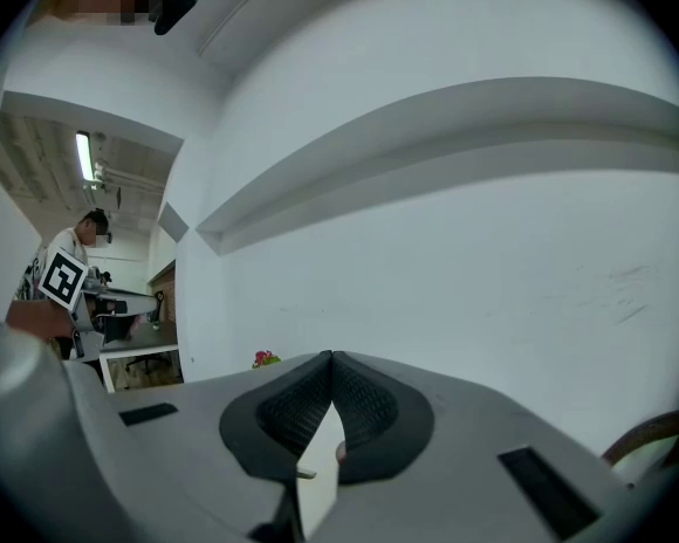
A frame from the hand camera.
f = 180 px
Camera-to-spot at pixel <189, 194> range? The spot at pixel <189, 194> lies at roughly 807 mm from the camera.
Which would the camera see as farther away: the spot at pixel <184, 157> or the spot at pixel <336, 219>? Of the two, the spot at pixel <184, 157> and the spot at pixel <336, 219>, the farther is the spot at pixel <184, 157>.
Need depth of the spot at pixel <207, 294> from the camera. Along the camera's viewing axis, the spot at pixel <207, 294> is 887 mm out.
Distance of the spot at pixel <335, 170> from camera < 1000 mm? Return a boolean. True
Work out which of the spot at pixel <322, 210> and the spot at pixel <448, 122> is closer to the camera. Looking at the spot at pixel <322, 210> and the spot at pixel <448, 122>, what sits nearer the lens is the spot at pixel <448, 122>.
